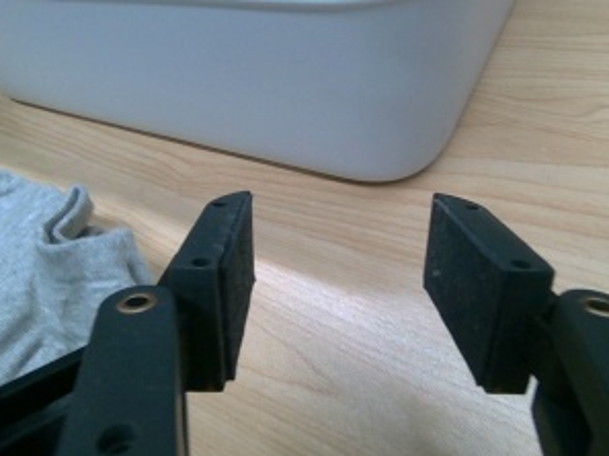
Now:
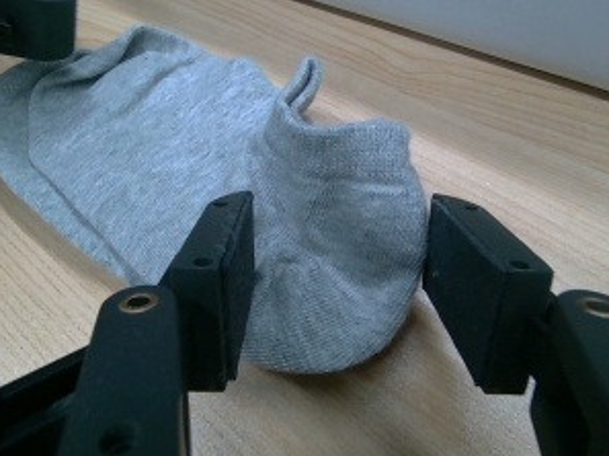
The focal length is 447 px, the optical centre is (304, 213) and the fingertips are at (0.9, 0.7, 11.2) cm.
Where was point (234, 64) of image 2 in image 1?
[38, 192]
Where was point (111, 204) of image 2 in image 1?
out of view
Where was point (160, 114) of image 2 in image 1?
out of view
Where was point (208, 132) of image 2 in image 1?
[7, 253]
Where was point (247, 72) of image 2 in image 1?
[48, 198]
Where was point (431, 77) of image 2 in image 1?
[205, 178]
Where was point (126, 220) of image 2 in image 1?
out of view
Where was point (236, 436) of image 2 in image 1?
out of view
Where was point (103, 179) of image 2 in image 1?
out of view
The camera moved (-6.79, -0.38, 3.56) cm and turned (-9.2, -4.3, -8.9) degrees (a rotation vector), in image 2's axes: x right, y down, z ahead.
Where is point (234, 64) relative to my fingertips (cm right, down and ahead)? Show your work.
In image 1: (38, 192)
Lens distortion: small
Corrected for the turn = (38, 192) rotated by (9.2, 4.3, 8.9) degrees = (87, 83)
Shift in x = 87 − 234 = -147 px
Pixels from centre = 87 − 304 = -217 px
Depth = (focal length × move right − pixels from centre × move ahead) ÷ shift = (447 × (-6.79) − (-217) × 3.56) ÷ (-147) = (-3035.13 − (-772.52)) ÷ (-147) = -2262.61 ÷ (-147) = 15.4 cm
Right of the camera = (x − centre x) × depth ÷ focal length = (234 − 304) × 15.4 ÷ 447 = -2.4 cm
Down from the camera = (y − centre y) × depth ÷ focal length = (64 − 213) × 15.4 ÷ 447 = -5.1 cm
From the fingertips = (right, down, depth) − fingertips = (-2.4, -5.1, 15.4) − (0.9, 0.7, 11.2) = (-3.3, -5.8, 4.2) cm
Between the fingers? no
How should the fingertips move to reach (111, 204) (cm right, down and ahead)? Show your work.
In image 1: out of view, so can't triangulate
Estimated depth ≈ 12.8 cm
Right of the camera = (x − centre x) × depth ÷ focal length = (111 − 304) × 12.8 ÷ 447 = -5.5 cm
Down from the camera = (y − centre y) × depth ÷ focal length = (204 − 213) × 12.8 ÷ 447 = -0.3 cm
From the fingertips = (right, down, depth) − fingertips = (-5.5, -0.3, 12.8) − (0.9, 0.7, 11.2) = (-6.4, -1.0, 1.6) cm
Between the fingers? no
